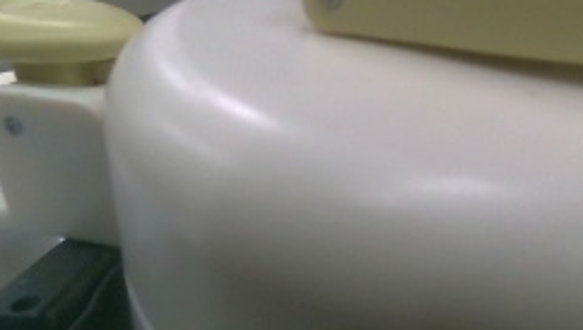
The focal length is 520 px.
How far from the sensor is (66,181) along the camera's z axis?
74 millimetres

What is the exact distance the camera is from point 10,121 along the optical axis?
0.247 feet

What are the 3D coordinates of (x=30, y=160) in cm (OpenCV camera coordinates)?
(-3.5, -0.1, 7.6)

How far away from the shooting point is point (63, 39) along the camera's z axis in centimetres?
7.1

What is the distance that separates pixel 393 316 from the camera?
4.0cm

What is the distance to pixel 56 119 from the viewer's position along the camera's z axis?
0.238 ft

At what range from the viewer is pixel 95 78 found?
0.244 feet

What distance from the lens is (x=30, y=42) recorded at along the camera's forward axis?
0.071 meters

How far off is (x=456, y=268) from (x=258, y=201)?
1.7 centimetres

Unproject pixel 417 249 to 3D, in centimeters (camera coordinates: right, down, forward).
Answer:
(1.0, 0.6, 3.9)

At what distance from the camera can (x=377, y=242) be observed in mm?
40

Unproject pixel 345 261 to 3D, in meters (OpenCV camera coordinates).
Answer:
(0.004, 0.008, 0.041)

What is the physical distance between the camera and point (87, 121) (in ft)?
0.233
